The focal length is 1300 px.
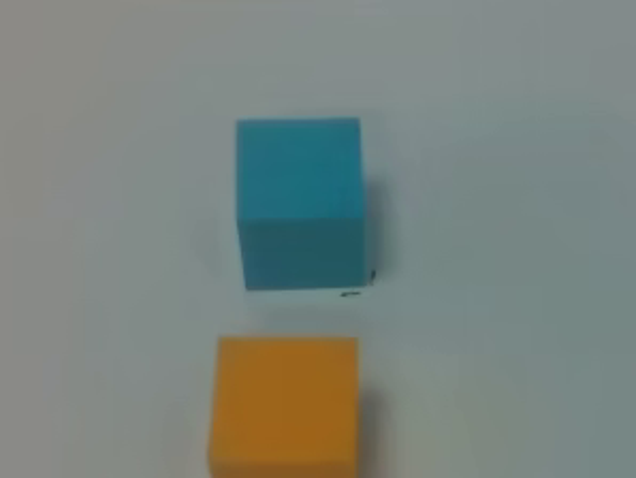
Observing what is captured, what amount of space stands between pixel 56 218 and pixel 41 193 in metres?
0.013

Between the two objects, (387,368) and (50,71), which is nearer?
(387,368)

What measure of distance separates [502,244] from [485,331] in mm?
38

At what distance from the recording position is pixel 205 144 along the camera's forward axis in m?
0.482

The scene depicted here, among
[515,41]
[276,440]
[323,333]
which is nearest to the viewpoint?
[276,440]

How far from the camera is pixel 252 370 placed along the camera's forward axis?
37.3 cm

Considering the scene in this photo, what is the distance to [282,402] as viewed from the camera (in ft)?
1.200

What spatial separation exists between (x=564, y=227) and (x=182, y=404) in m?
0.147

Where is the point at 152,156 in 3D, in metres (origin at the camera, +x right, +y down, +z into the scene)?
(-0.059, -0.029, 0.478)

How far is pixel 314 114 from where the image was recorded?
491 millimetres

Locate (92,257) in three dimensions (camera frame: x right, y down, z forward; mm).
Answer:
(-75, 6, 451)

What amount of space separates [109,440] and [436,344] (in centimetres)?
10.8

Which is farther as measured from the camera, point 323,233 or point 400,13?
point 400,13

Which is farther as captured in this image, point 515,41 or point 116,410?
point 515,41

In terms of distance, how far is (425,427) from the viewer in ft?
1.333

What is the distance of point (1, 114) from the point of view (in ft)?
1.615

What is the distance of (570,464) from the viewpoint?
15.61 inches

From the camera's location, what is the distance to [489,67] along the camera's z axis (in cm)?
50.5

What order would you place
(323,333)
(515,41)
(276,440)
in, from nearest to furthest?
(276,440), (323,333), (515,41)

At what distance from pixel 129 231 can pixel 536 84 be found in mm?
164

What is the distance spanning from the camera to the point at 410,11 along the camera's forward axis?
1.720 ft

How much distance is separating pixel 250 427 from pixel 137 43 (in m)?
0.204

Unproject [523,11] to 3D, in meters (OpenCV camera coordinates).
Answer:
(0.083, -0.091, 0.524)
